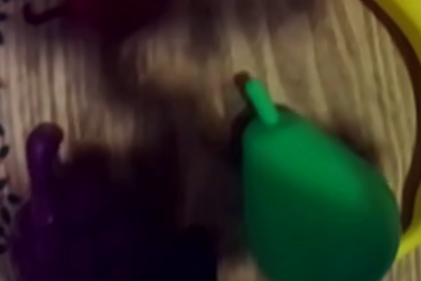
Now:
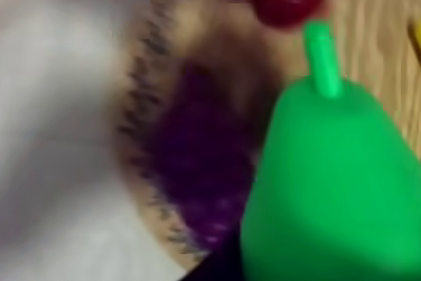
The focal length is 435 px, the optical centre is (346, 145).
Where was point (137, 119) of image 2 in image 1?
[10, 228]
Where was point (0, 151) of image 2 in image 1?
out of view
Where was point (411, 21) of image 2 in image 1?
out of view
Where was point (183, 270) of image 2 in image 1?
out of view
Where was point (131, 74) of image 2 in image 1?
out of view
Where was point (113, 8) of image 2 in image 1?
out of view
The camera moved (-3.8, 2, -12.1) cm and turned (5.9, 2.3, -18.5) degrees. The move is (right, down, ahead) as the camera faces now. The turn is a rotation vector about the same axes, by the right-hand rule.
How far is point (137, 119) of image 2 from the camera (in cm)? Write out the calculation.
Match in image 1: (10, 228)
Lens distortion: too large to triangulate
Depth by eye ≈ 28.1 cm
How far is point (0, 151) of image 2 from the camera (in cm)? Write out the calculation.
Match in image 1: out of view, so can't triangulate
Depth by eye ≈ 26.5 cm
